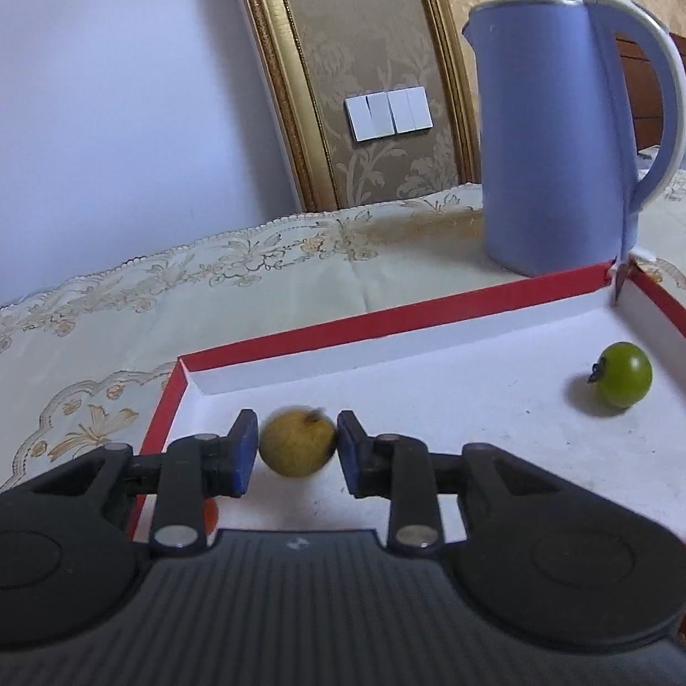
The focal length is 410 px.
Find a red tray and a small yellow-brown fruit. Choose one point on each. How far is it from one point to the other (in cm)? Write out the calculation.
Red tray: at (364, 324), depth ≈ 24.9 cm
Small yellow-brown fruit: at (297, 446), depth ≈ 13.3 cm
Offset in the image plane ≈ 5.7 cm
Depth offset = 24.9 - 13.3 = 11.6 cm
Distance = sqrt(offset in the image plane^2 + depth offset^2) = sqrt(5.7^2 + 11.6^2) = 12.9 cm
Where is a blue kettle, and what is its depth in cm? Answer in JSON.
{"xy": [556, 153], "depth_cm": 23.7}
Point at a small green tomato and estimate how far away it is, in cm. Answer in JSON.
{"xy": [622, 376], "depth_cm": 15.6}
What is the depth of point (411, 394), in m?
0.23
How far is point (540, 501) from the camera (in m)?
0.06
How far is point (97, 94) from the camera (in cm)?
68.5
